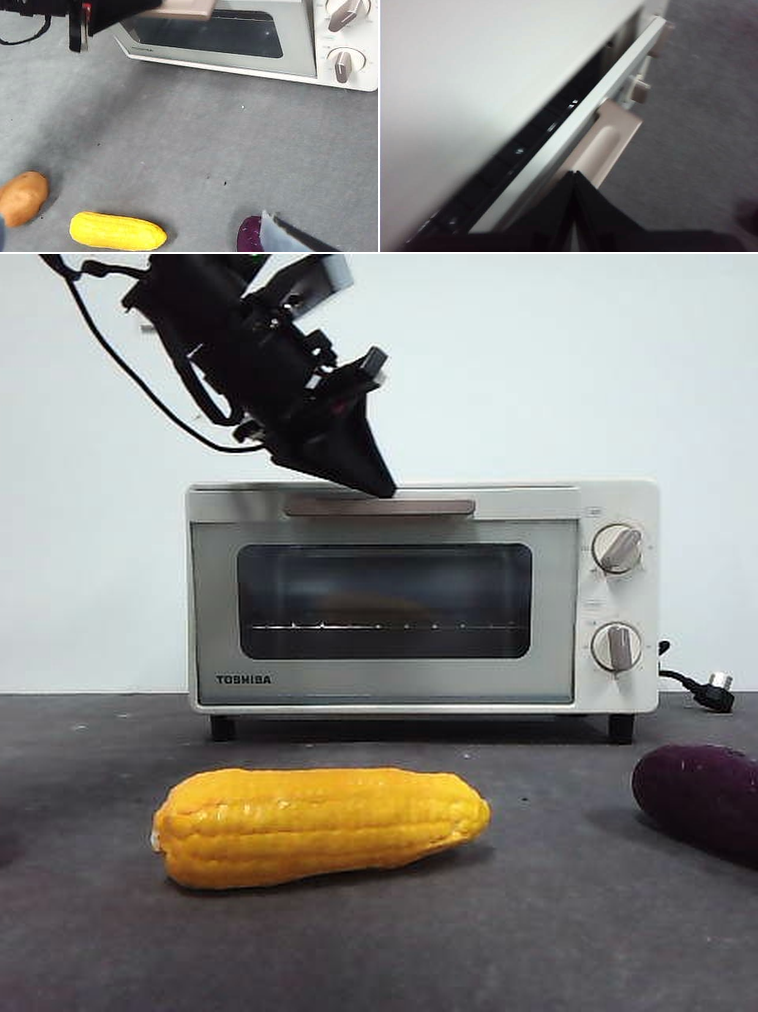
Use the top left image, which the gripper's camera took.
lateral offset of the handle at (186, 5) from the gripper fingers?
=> About 5.0 cm right.
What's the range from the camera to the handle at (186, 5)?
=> Somewhere near 38.1 cm.
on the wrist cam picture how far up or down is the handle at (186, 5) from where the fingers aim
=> Target offset 7.3 cm up.
